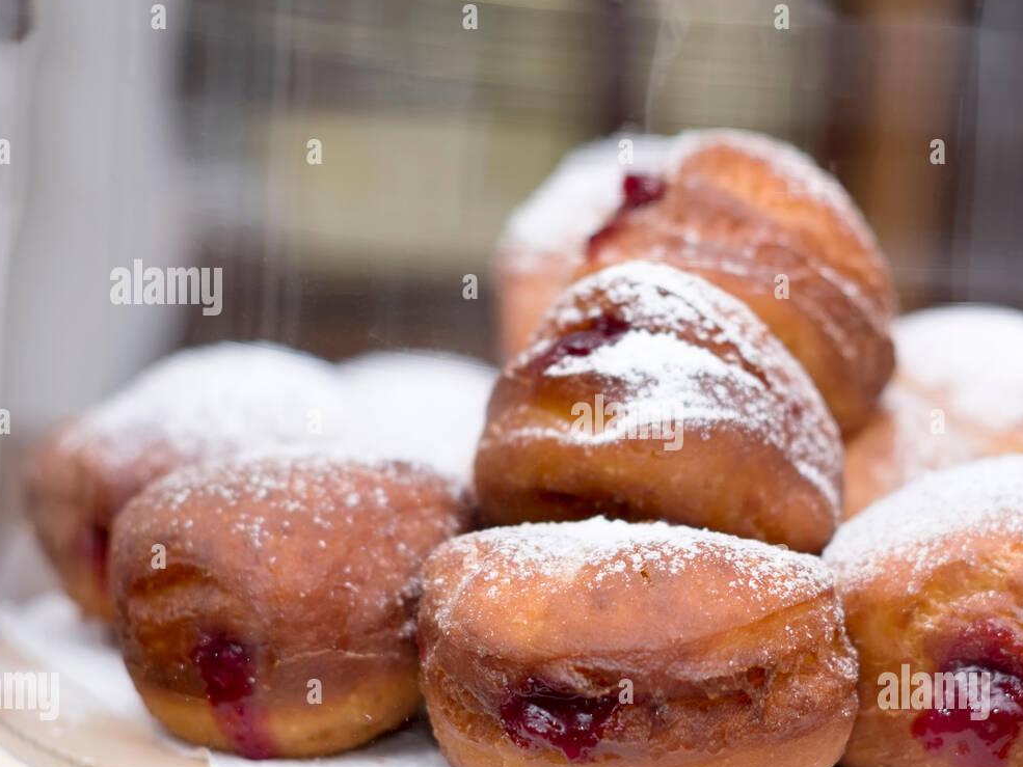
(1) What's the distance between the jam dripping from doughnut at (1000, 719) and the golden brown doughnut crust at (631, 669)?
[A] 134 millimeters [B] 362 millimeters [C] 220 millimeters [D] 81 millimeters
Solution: D
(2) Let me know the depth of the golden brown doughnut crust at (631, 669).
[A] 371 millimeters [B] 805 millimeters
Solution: A
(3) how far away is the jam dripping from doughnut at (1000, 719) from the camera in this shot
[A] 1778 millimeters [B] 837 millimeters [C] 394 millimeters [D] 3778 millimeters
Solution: C
